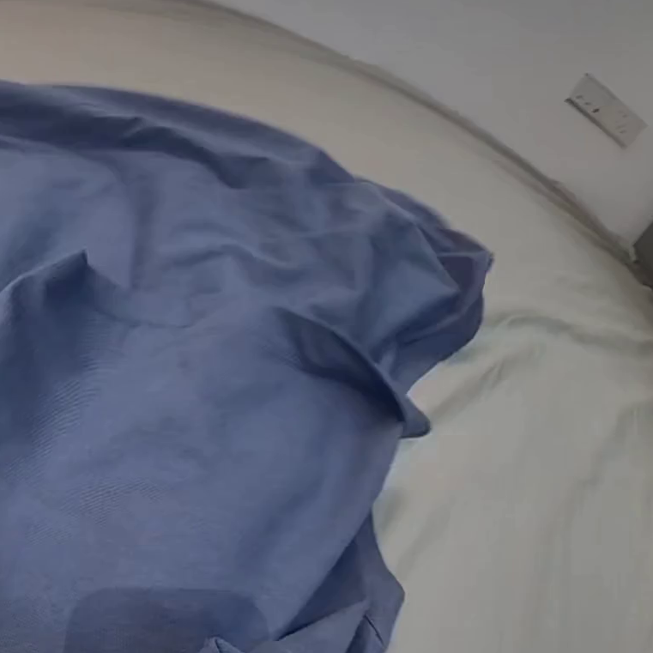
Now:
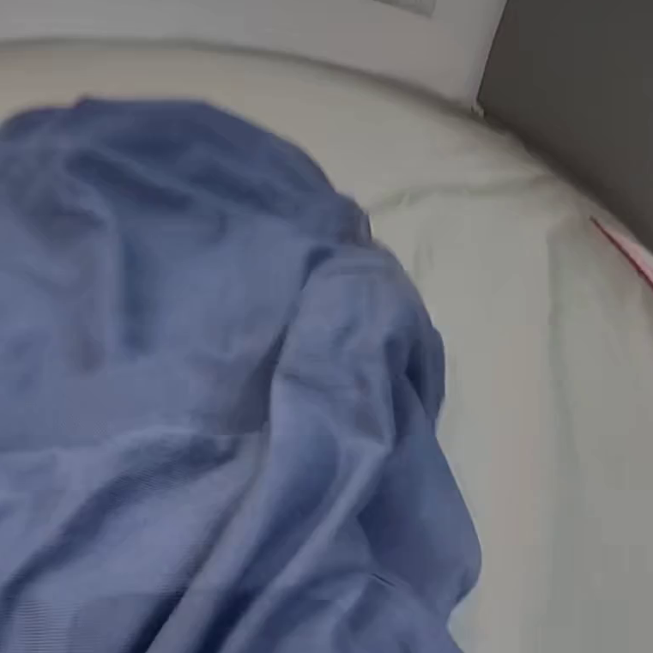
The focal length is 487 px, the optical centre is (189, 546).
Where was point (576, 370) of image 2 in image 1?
[577, 540]
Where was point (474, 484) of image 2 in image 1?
[416, 599]
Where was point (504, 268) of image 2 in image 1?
[563, 420]
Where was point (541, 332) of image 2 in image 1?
[562, 493]
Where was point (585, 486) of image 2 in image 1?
[523, 644]
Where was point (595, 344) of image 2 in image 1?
[611, 524]
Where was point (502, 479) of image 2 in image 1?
[445, 605]
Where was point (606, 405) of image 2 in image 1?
[588, 583]
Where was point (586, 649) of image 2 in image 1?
out of view
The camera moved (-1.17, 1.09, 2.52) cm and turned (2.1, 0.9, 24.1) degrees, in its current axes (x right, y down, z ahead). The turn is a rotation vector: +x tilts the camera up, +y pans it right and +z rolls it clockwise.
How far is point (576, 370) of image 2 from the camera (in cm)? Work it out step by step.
Match in image 1: (577, 540)
Lens distortion: too large to triangulate
Estimated depth ≈ 19.2 cm
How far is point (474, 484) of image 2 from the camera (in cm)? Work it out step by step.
Match in image 1: (416, 599)
Lens distortion: too large to triangulate
Estimated depth ≈ 14.8 cm
